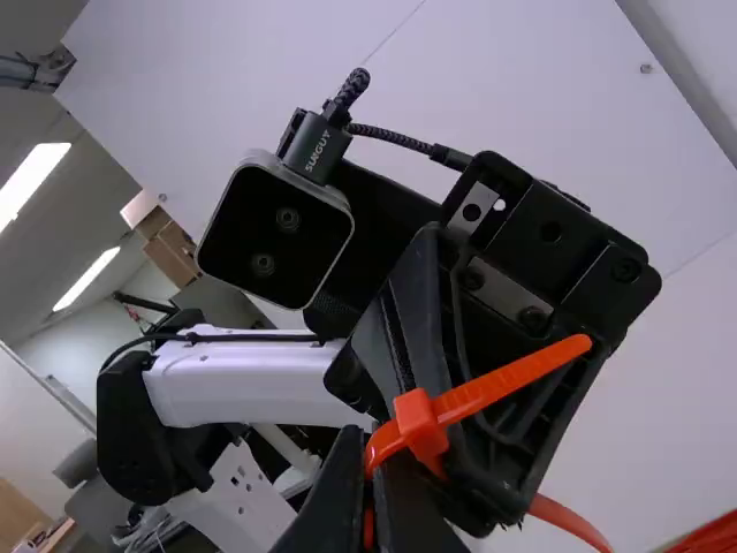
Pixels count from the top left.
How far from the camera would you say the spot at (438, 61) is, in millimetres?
711 millimetres
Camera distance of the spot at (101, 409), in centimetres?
30.2 centimetres
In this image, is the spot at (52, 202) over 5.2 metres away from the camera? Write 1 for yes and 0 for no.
0
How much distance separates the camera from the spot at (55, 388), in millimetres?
3943 millimetres
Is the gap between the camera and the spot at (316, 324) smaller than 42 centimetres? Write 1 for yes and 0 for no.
1
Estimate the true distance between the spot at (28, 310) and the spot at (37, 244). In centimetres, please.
94.0 centimetres
